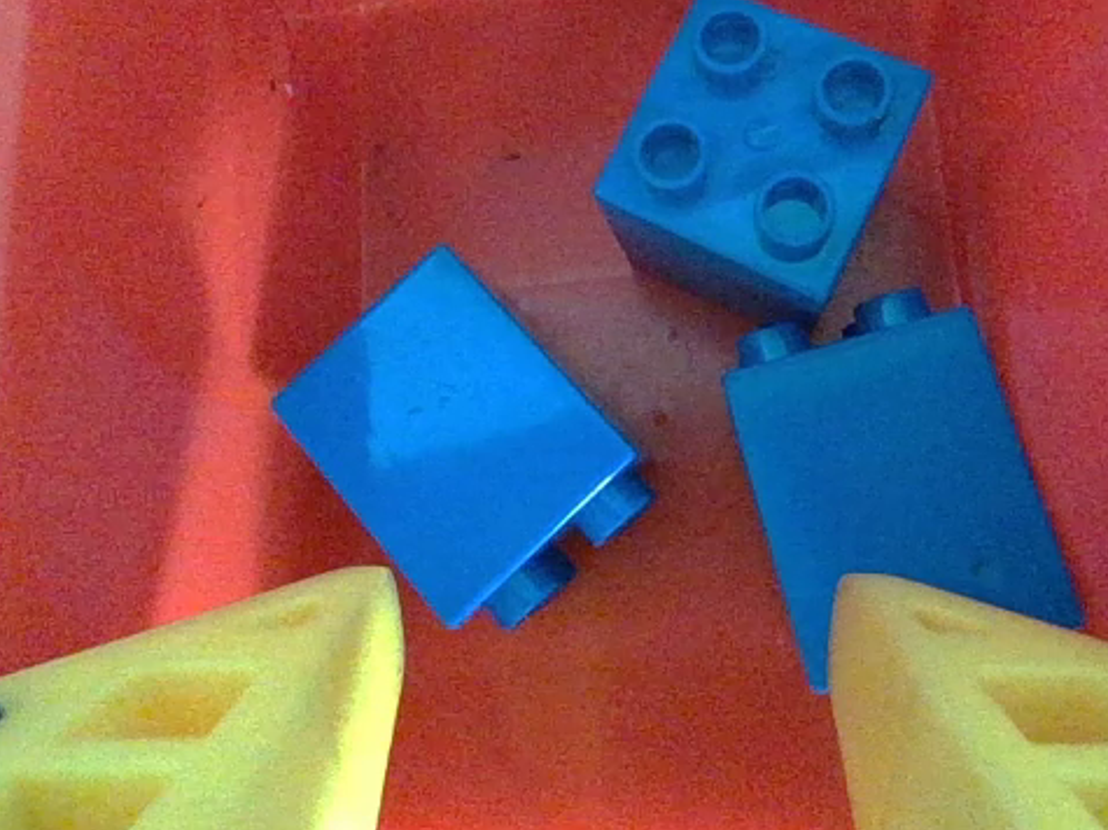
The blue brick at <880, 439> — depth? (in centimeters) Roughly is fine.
approximately 11 centimeters
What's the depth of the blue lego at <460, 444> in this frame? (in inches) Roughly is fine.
approximately 5 inches
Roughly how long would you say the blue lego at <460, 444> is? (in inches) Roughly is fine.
approximately 2 inches
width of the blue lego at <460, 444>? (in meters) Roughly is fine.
approximately 0.03 meters
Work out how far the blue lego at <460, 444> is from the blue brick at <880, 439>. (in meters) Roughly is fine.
approximately 0.05 meters
